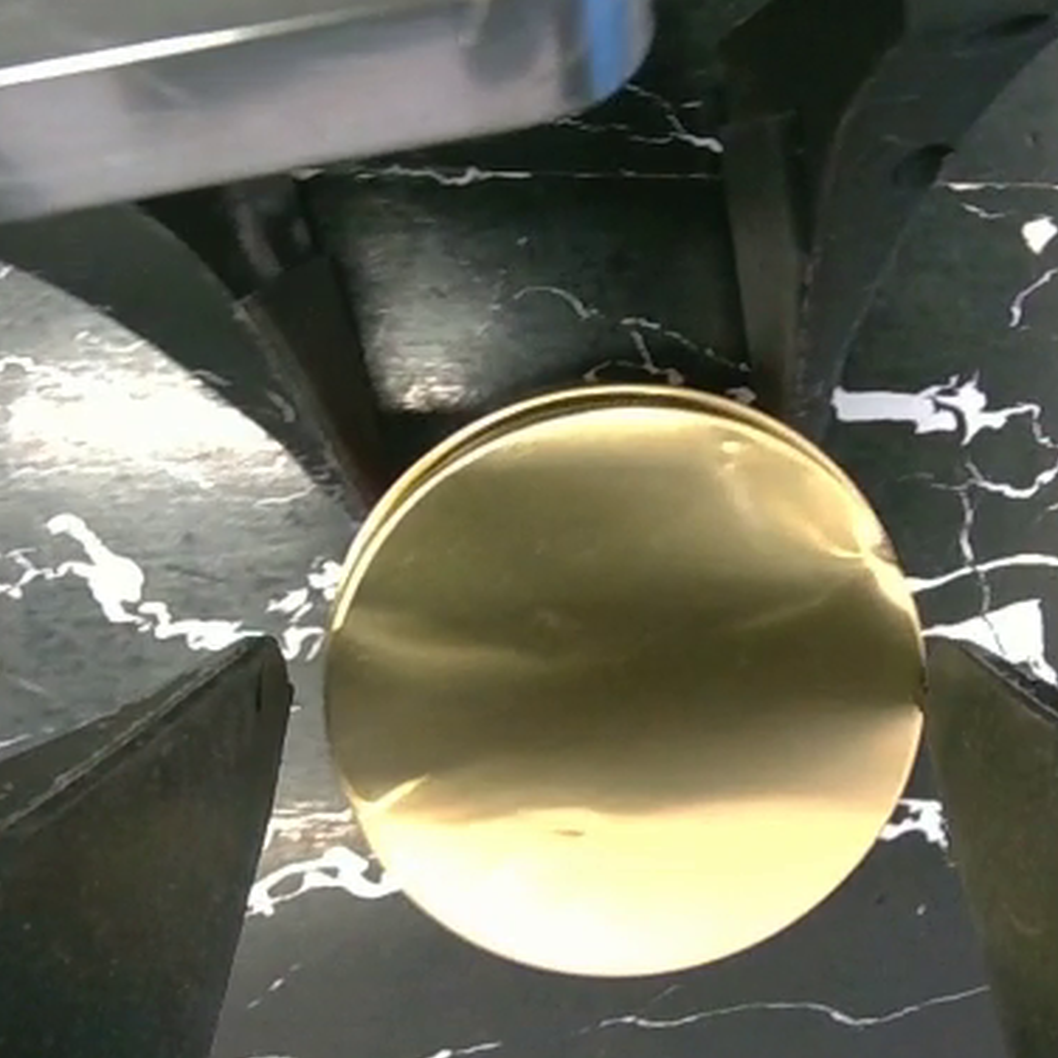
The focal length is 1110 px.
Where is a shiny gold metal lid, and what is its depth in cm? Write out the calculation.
Pixel: (626, 651)
Opposite edges: (623, 389), (623, 974)
Size in pixels = 974 - 389 = 585 px
Actual size ≈ 8.2 cm
Distance from the camera = focal length × actual size / size in pixels = 1110 × 8.2 / 585 = 15.6 cm
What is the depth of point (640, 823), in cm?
15.0
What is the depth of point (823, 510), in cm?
14.5
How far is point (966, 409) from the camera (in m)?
0.22
